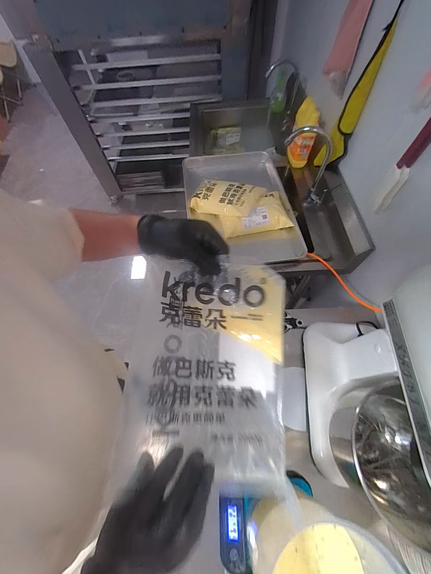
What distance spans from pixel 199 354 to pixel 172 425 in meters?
0.09

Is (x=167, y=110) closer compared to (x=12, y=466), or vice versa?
(x=12, y=466)

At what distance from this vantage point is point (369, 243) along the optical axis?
2.243ft

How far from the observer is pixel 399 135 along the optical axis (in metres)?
0.57

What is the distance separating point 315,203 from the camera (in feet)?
2.89

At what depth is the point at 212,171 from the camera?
1.06 metres

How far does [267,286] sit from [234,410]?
17.2cm

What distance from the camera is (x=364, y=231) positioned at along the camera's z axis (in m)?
0.70

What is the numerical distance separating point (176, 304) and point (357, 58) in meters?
0.92

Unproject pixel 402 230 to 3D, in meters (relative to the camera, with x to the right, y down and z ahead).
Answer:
(0.525, -0.158, 0.629)

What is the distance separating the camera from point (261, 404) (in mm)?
303

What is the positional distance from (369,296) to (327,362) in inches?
13.16

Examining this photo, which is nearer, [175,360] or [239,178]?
[175,360]

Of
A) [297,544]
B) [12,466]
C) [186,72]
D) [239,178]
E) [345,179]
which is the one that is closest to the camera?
[12,466]

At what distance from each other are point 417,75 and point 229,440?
90.1 centimetres

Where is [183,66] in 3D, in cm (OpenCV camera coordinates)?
(-19.9, -139.0, 141.2)

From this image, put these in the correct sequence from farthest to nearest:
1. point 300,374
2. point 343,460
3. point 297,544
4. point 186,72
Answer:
point 186,72, point 300,374, point 343,460, point 297,544

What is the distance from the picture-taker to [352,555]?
1.146 feet

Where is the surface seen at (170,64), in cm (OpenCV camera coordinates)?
(-27.0, -135.0, 136.1)

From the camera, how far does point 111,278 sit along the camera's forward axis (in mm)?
1649

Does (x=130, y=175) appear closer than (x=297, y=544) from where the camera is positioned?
No

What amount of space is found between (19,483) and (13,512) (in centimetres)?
2.1

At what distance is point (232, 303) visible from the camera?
31.6cm
